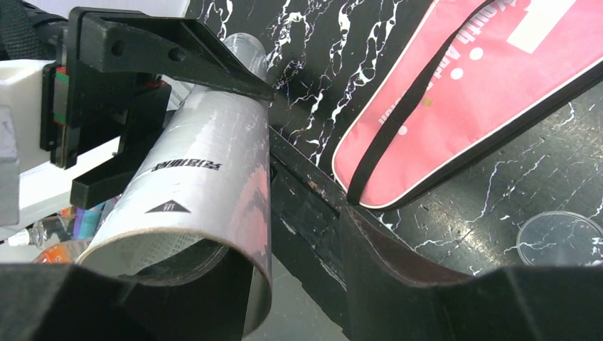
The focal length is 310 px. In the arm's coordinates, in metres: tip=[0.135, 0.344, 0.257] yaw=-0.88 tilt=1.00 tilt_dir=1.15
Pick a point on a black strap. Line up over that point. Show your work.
Black strap: pixel (409, 102)
Going straight down, the gripper lands at: (298, 214)
Error right in the picture ≈ -0.009 m (as if seen from straight overhead; perspective puts the point's pixel right of the landing spot)
Error up in the picture ≈ 0.096 m
Picture right, in the arm's axes = (cos(yaw), sin(yaw)) = (cos(-0.88), sin(-0.88)) = (0.637, -0.771)
Picture up, in the arm's axes = (-sin(yaw), cos(yaw)) = (0.771, 0.637)
Move = error right * picture right + error up * picture up = -0.009 * (0.637, -0.771) + 0.096 * (0.771, 0.637) = (0.068, 0.068) m
Target = tip + move = (0.135, 0.344) + (0.068, 0.068) = (0.203, 0.412) m
Distance to move = sqrt(0.068^2 + 0.068^2) = 0.096 m
Lined up to begin with (within 0.02 m)? 0.096 >= 0.02, so no
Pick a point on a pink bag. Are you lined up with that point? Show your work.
Pink bag: pixel (515, 63)
Going straight down, the gripper lands at: (298, 214)
Error right in the picture ≈ 0.087 m
Error up in the picture ≈ 0.121 m
Picture right, in the arm's axes = (cos(yaw), sin(yaw)) = (cos(-0.88), sin(-0.88)) = (0.637, -0.771)
Picture up, in the arm's axes = (-sin(yaw), cos(yaw)) = (0.771, 0.637)
Move = error right * picture right + error up * picture up = 0.087 * (0.637, -0.771) + 0.121 * (0.771, 0.637) = (0.149, 0.010) m
Target = tip + move = (0.135, 0.344) + (0.149, 0.010) = (0.284, 0.354) m
Distance to move = sqrt(0.149^2 + 0.010^2) = 0.149 m
Lined up (within 0.02 m)? 0.149 >= 0.02, so no
